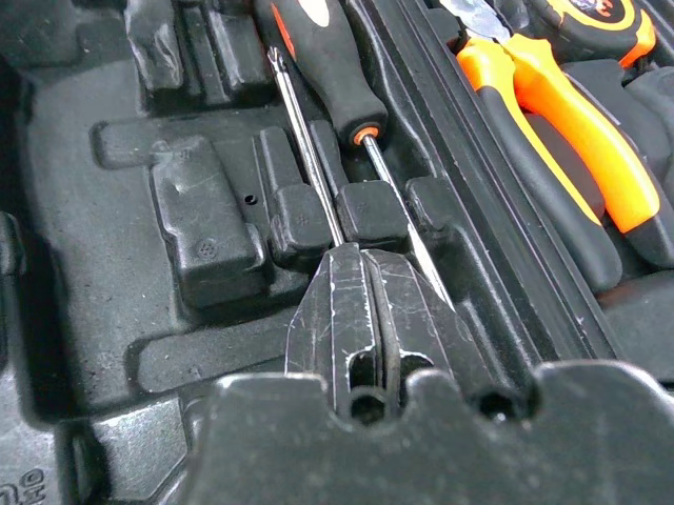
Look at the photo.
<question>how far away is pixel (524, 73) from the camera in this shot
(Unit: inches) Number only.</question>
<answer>7</answer>
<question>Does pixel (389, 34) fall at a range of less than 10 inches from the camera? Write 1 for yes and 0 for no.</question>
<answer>1</answer>
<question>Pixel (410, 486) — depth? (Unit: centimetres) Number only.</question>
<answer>5</answer>
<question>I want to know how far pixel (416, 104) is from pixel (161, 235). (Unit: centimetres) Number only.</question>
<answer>9</answer>
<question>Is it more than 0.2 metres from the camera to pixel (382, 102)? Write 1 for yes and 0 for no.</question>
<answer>0</answer>
